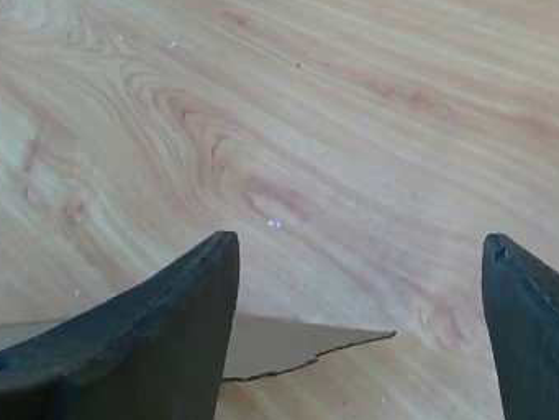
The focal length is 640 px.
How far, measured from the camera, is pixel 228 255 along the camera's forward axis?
14.4 cm

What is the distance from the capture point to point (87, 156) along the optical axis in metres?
0.472

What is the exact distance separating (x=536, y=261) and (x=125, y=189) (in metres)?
0.349

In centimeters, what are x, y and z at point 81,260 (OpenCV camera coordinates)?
(-13.0, 3.2, 44.9)

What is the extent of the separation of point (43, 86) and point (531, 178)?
16.46 inches

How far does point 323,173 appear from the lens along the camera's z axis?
1.076 ft

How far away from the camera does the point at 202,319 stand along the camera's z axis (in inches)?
4.83

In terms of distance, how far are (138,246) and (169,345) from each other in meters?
0.317

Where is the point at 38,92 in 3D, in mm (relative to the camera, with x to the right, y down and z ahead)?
(-194, -96, 540)

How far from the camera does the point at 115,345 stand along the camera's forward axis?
3.50 inches

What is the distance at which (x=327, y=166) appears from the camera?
1.073 feet

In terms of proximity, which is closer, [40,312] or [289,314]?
[289,314]

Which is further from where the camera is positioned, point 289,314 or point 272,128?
point 272,128

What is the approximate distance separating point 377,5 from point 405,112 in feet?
0.216

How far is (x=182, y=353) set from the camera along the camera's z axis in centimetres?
11.0

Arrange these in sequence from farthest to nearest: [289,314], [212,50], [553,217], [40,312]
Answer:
[40,312] → [212,50] → [289,314] → [553,217]

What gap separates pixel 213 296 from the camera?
131 mm

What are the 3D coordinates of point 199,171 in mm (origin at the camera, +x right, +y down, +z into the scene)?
(-47, -24, 391)

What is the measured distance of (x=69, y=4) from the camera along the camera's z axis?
0.542 meters

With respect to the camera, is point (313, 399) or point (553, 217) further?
point (313, 399)

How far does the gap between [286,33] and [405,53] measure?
86 mm

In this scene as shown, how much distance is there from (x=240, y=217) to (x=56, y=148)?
0.684 ft

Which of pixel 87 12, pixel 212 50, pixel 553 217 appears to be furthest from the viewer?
pixel 87 12
